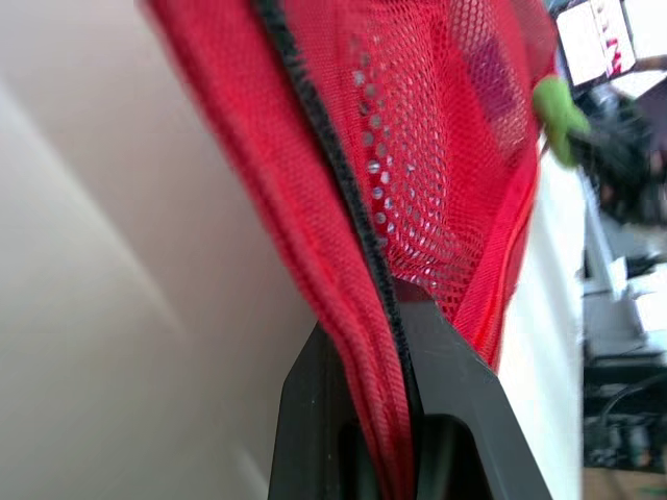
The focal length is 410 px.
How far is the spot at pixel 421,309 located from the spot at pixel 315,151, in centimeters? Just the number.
3.2
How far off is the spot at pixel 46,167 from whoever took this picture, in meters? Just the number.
0.075
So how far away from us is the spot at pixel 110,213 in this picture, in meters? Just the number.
0.079
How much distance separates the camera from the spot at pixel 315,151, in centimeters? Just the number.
6.1
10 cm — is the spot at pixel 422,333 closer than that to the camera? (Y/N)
Y
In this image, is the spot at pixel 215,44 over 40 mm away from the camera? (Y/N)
Y
